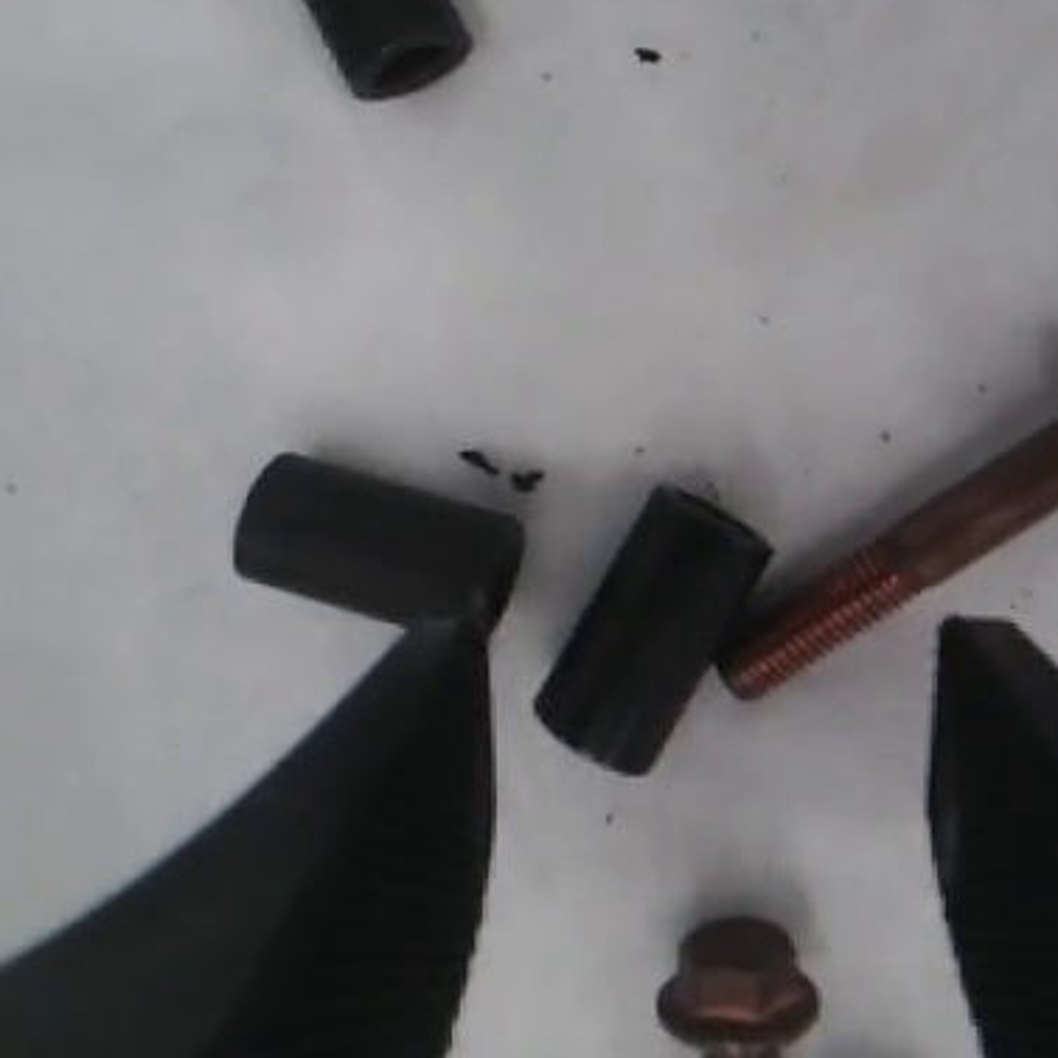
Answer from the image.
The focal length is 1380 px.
What's the physical length of the black sleeve? Don't use digits. Answer: three centimetres
Give me the range from the camera to the copper bolt. Don't use digits. Answer: seventeen centimetres
